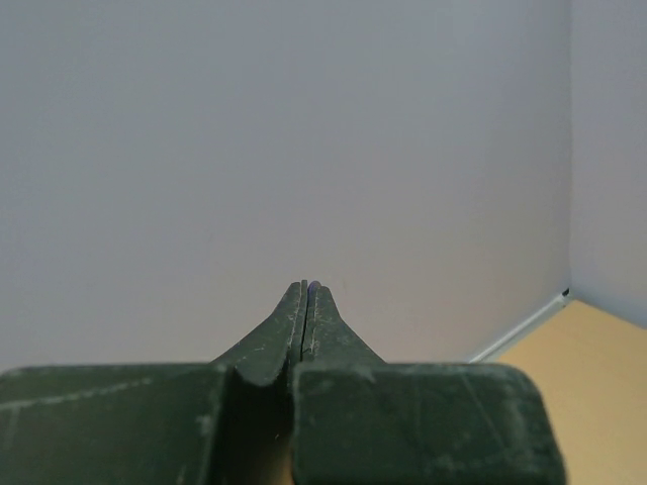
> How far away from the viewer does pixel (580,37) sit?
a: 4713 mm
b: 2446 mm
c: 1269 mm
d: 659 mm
d
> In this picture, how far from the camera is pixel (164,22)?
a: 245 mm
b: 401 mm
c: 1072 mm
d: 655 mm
b
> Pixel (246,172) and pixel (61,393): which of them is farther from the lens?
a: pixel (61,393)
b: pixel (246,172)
b
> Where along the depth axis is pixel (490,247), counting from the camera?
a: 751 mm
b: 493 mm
a
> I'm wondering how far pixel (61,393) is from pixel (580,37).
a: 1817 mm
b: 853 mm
b
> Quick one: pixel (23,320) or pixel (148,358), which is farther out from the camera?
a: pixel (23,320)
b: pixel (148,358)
b
